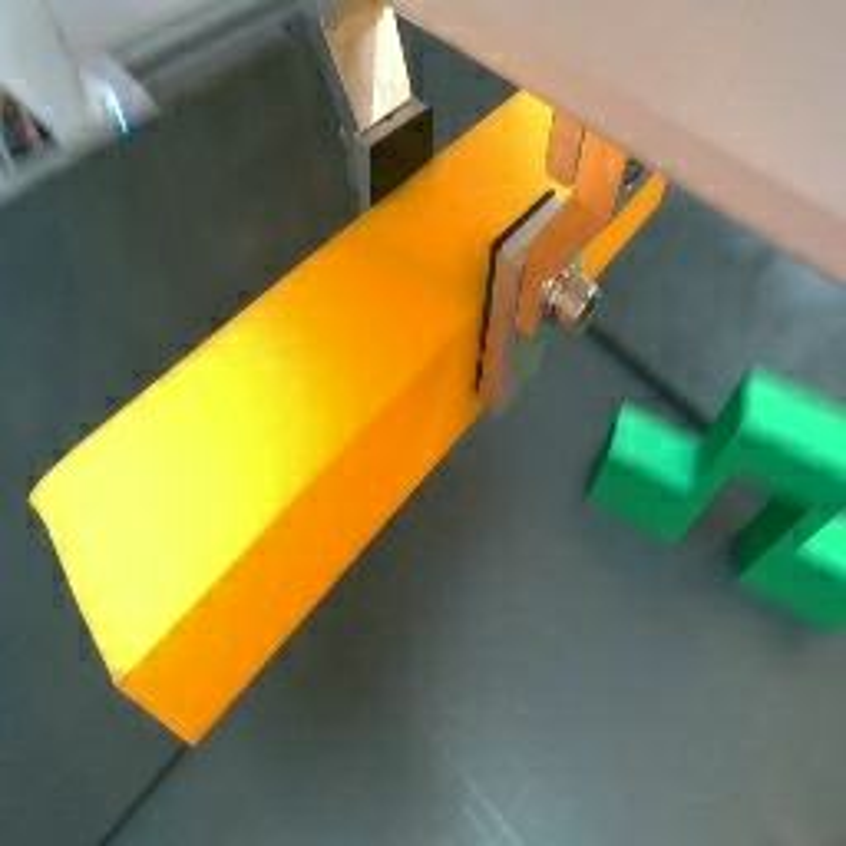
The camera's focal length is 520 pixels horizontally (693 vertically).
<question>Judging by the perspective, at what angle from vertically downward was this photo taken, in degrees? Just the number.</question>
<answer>36</answer>
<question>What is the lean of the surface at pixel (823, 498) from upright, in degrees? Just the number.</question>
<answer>4</answer>
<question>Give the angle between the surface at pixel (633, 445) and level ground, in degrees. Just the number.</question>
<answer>1</answer>
